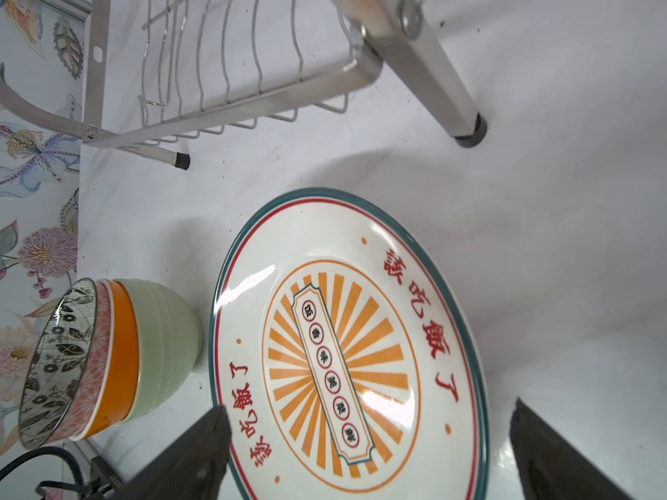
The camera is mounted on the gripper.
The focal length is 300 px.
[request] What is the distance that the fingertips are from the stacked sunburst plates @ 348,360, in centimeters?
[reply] About 7.7 centimeters
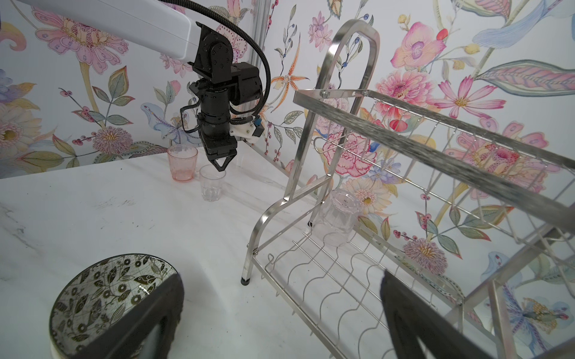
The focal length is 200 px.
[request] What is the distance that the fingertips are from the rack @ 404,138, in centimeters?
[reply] About 13.7 centimeters
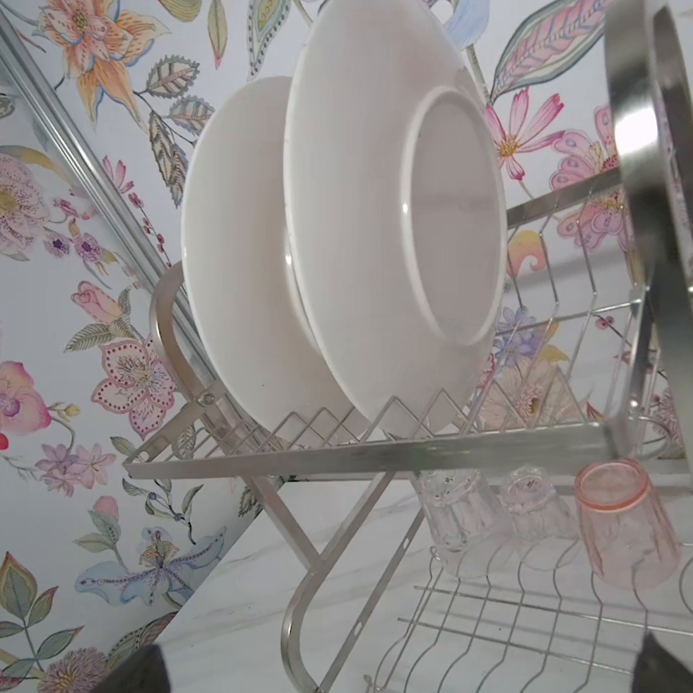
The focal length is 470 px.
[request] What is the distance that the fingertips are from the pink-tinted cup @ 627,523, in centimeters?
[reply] About 32.5 centimeters
